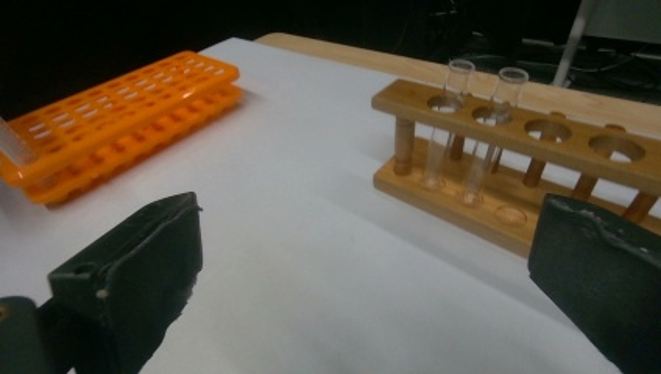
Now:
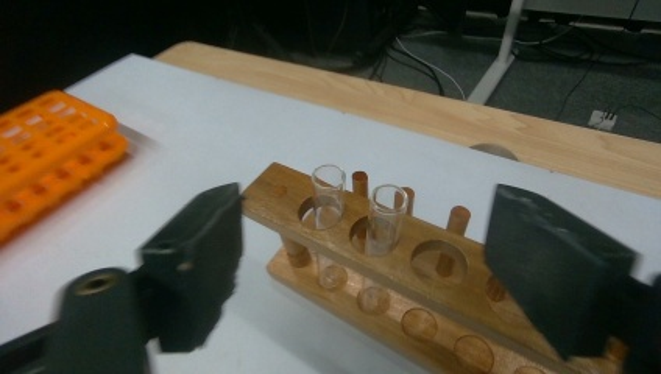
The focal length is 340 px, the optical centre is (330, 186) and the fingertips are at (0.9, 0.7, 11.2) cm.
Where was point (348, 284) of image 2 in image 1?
[446, 188]
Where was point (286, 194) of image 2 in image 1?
[413, 94]
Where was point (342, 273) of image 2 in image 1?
[440, 182]
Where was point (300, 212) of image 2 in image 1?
[428, 104]
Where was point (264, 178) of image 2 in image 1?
[393, 86]
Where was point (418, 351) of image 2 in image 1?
[511, 232]
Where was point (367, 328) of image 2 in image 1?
[464, 216]
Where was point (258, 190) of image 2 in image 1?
[390, 92]
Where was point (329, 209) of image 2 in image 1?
[451, 105]
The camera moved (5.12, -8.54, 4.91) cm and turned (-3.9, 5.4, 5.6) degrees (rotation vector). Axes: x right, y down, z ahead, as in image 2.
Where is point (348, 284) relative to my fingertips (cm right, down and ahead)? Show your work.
In image 1: (446, 188)
Lens distortion: small
Corrected for the turn = (446, 188) rotated by (3.9, -5.4, -5.6) degrees = (410, 156)
Parallax in y = 156 − 284 = -128 px
Pixels from centre = 156 − 186 = -30 px
Depth = (focal length × move down − pixels from centre × move ahead) / parallax = (340 × (-8.54) − (-30) × 4.91) / (-128) = (-2903.6 − (-147.3)) / (-128) = -2756.3 / (-128) = 21.5 cm
Right of the camera = (x − centre x) × depth / focal length = (348 − 330) × 21.5 / 340 = 1.1 cm
Down from the camera = (y − centre y) × depth / focal length = (284 − 186) × 21.5 / 340 = 6.2 cm
From the fingertips = (right, down, depth) − fingertips = (1.1, 6.2, 21.5) − (0.9, 0.7, 11.2) = (0.2, 5.5, 10.3) cm
Would the fingertips close on that exact spot? no
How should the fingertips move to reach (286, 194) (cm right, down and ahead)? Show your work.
In image 1: (413, 94)
Lens distortion: small
Corrected for the turn = (413, 94) rotated by (3.9, -5.4, -5.6) degrees = (371, 64)
Parallax in y = 64 − 194 = -130 px
Pixels from centre = 64 − 186 = -122 px
Depth = (focal length × move down − pixels from centre × move ahead) / parallax = (340 × (-8.54) − (-122) × 4.91) / (-130) = (-2903.6 − (-599.02)) / (-130) = -2304.58 / (-130) = 17.7 cm
Right of the camera = (x − centre x) × depth / focal length = (286 − 330) × 17.7 / 340 = -2.3 cm
Down from the camera = (y − centre y) × depth / focal length = (194 − 186) × 17.7 / 340 = 0.4 cm
From the fingertips = (right, down, depth) − fingertips = (-2.3, 0.4, 17.7) − (0.9, 0.7, 11.2) = (-3.2, -0.3, 6.5) cm
Would the fingertips close on that exact spot? no
